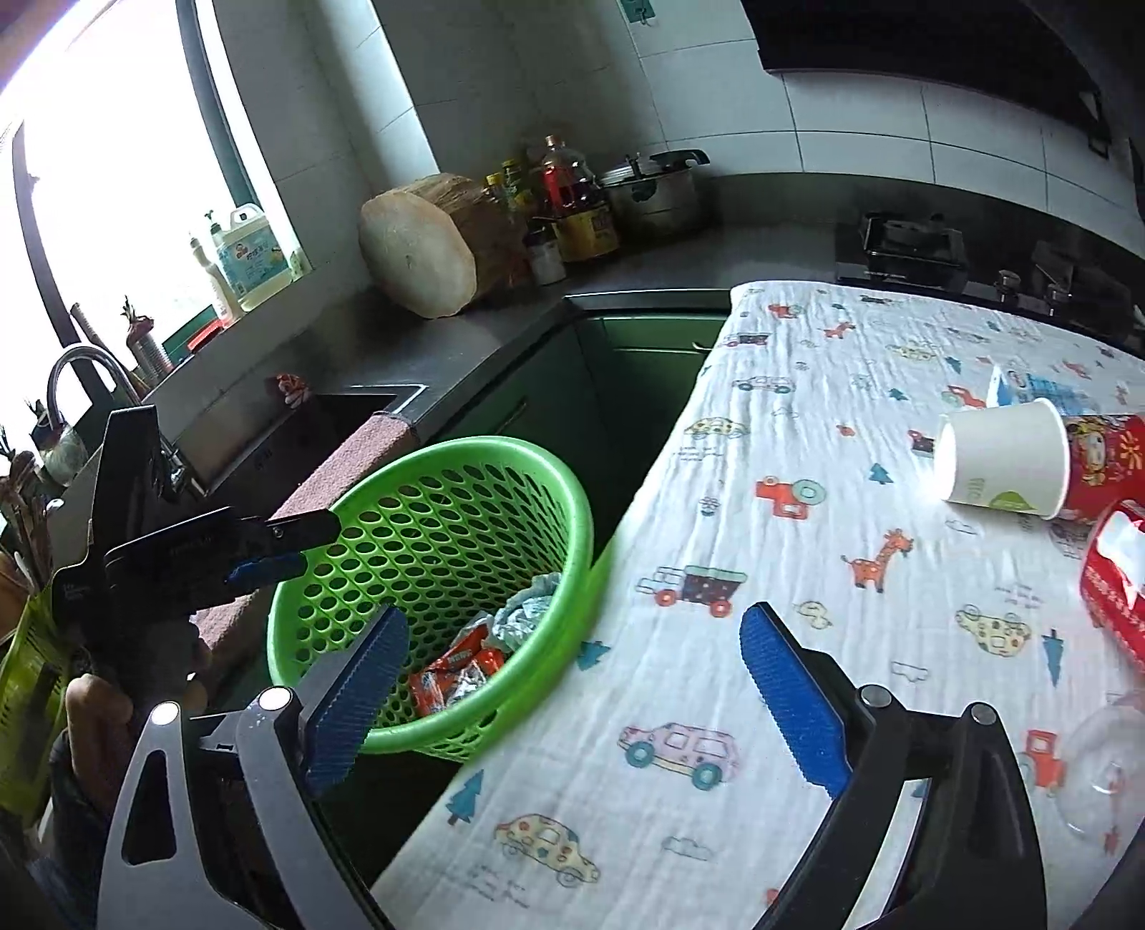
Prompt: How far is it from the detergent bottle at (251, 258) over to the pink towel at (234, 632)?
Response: approx 78.2cm

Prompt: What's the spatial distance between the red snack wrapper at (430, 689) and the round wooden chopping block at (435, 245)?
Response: I get 70.8cm.

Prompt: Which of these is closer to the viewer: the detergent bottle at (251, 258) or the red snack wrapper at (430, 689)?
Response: Should be the red snack wrapper.

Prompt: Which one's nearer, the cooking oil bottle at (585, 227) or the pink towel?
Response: Looks like the pink towel.

